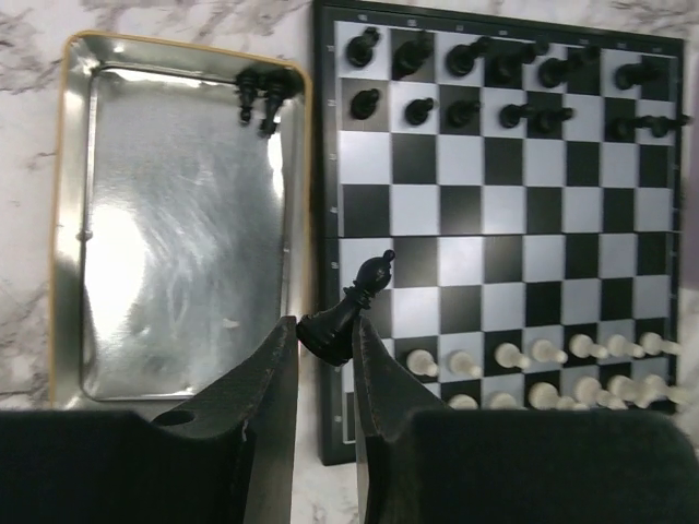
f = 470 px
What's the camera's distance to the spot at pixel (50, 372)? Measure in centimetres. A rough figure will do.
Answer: 24 cm
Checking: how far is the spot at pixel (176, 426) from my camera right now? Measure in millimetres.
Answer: 67 mm
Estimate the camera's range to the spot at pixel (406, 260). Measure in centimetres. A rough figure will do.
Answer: 30 cm
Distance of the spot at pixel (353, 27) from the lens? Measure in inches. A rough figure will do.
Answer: 11 in
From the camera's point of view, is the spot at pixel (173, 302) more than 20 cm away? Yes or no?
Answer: Yes
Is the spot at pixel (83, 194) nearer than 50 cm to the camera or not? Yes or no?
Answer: Yes
